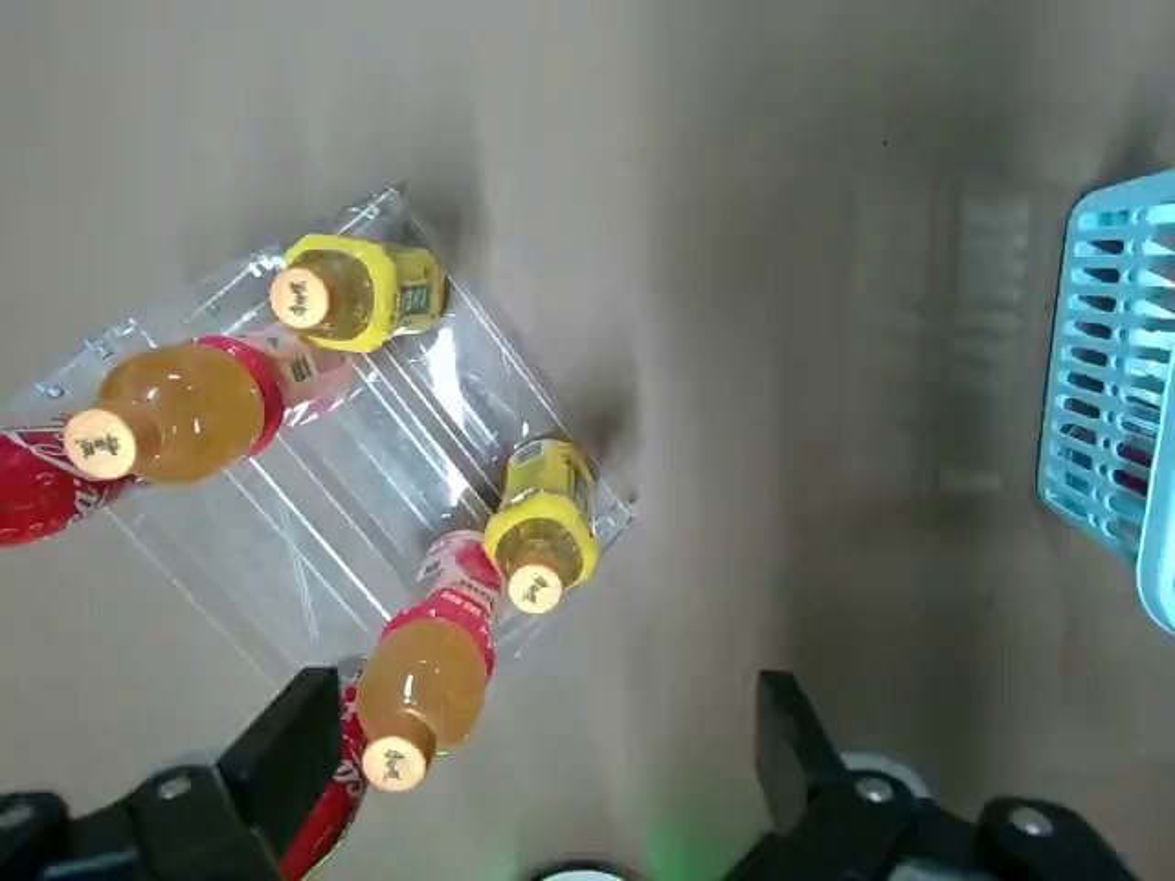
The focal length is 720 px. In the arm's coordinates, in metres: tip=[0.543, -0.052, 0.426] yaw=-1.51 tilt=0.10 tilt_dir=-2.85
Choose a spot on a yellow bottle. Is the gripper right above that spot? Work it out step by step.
Yellow bottle: at (540, 540)
Going straight down, the gripper lands at: (576, 395)
Offset right in the picture ≈ -0.018 m
Offset up in the picture ≈ -0.055 m
Picture right, in the arm's axes = (cos(yaw), sin(yaw)) = (cos(-1.51), sin(-1.51)) = (0.061, -0.998)
Picture up, in the arm's axes = (-sin(yaw), cos(yaw)) = (0.998, 0.061)
Move = offset right × picture right + offset up × picture up = -0.018 × (0.061, -0.998) + (-0.055) × (0.998, 0.061) = (-0.056, 0.015) m
Target = tip + move = (0.543, -0.052) + (-0.056, 0.015) = (0.487, -0.037) m
Length of the move = √((-0.056)² + 0.015²) = 0.058 m
Lined up (within 0.02 m)? 0.058 ≥ 0.02, so no
